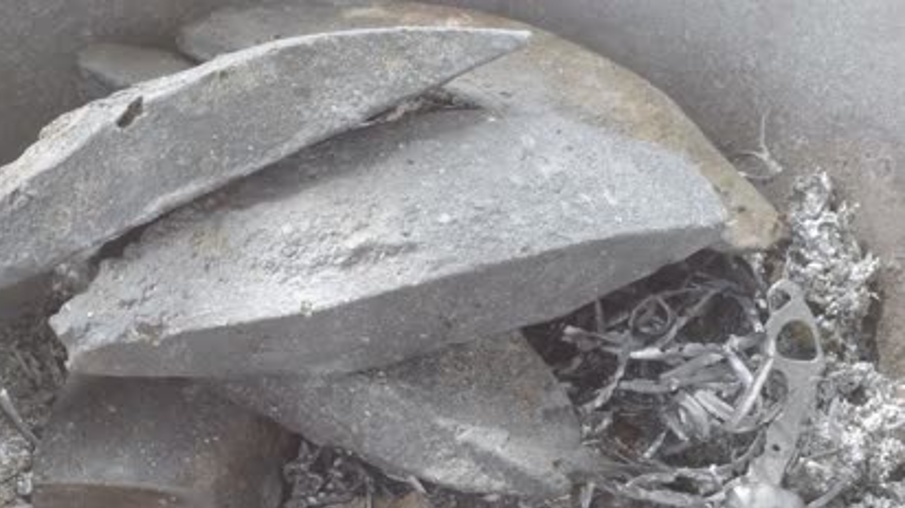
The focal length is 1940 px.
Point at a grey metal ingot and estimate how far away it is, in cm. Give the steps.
Position in the image: (389, 249)
Endpoints: (53, 322), (706, 183)
Size in the image = sqrt((706 - 53)^2 + (322 - 183)^2) = 668 px
Real size ≈ 34.0 cm
Depth = focal length * real size / size in the image = 1940 * 34.0 / 668 = 98.7 cm
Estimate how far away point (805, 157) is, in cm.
114.2
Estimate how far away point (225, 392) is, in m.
1.049
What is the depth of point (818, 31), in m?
1.118
